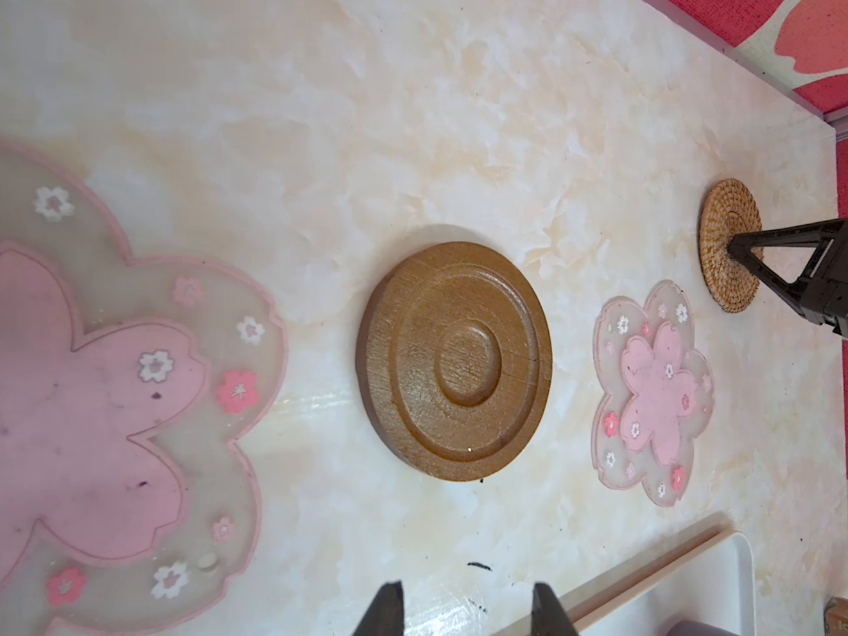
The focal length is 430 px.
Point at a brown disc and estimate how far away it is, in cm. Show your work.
Pixel: (451, 344)
Edge pixels: (431, 247), (478, 478)
Size in pixels = sqrt((478 - 431)^2 + (478 - 247)^2) = 236 px
Physical size: about 10.7 cm
Distance = focal length * physical size / size in pixels = 430 * 10.7 / 236 = 19.5 cm
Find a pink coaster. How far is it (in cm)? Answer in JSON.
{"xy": [657, 382], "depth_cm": 31.5}
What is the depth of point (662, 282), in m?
0.32
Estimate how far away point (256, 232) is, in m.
0.17
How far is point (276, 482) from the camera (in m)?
0.17
